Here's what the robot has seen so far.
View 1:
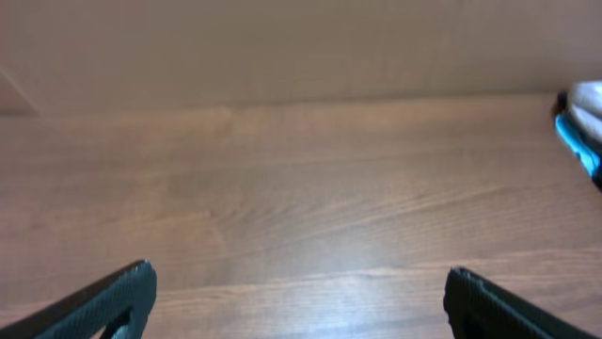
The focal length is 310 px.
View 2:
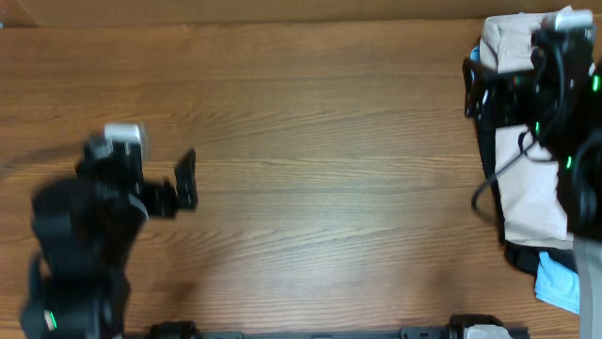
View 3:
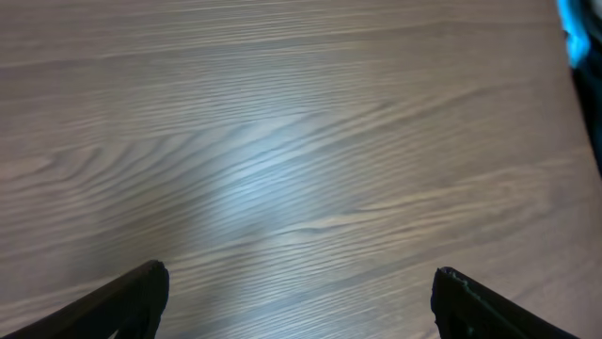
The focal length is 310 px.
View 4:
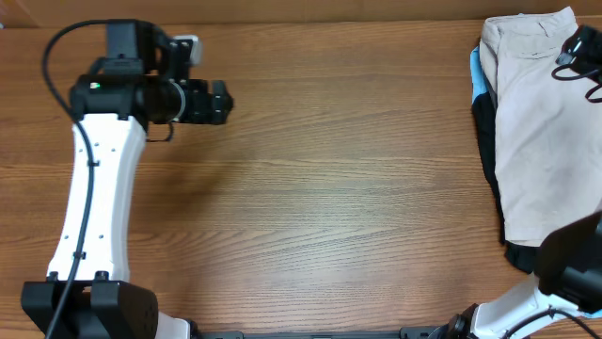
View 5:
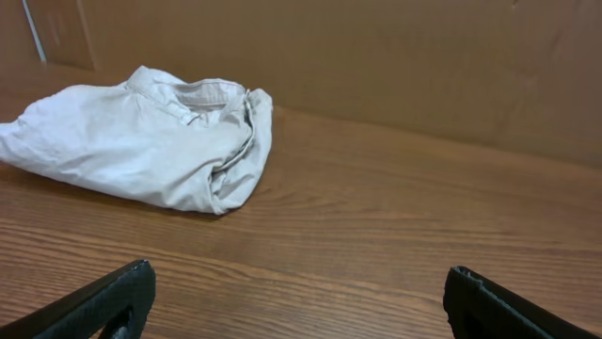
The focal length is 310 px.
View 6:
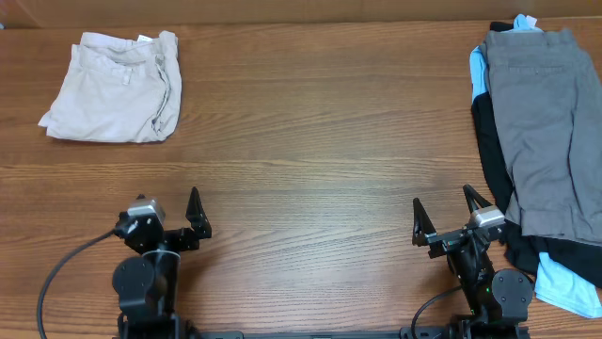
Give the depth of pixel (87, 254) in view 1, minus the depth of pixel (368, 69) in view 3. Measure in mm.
62 millimeters
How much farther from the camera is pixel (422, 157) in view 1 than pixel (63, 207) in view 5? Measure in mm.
276 millimeters
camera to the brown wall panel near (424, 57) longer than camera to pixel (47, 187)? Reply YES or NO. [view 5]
YES
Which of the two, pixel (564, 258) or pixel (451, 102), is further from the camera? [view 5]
pixel (451, 102)
